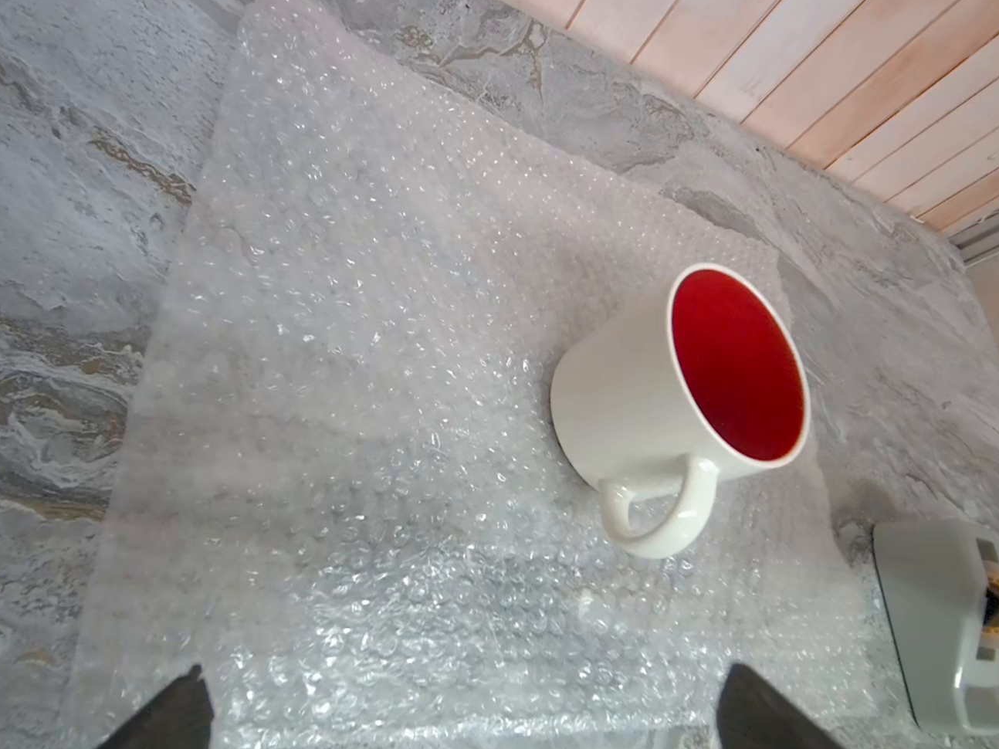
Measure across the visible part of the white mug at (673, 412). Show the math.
Real size ≈ 11.3 cm
Edge pixels: (584, 480), (783, 329)
Size in pixels = √((783 - 584)² + (480 - 329)²) = 250 px
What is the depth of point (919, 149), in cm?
53.7
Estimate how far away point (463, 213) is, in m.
0.279
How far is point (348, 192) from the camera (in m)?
0.249
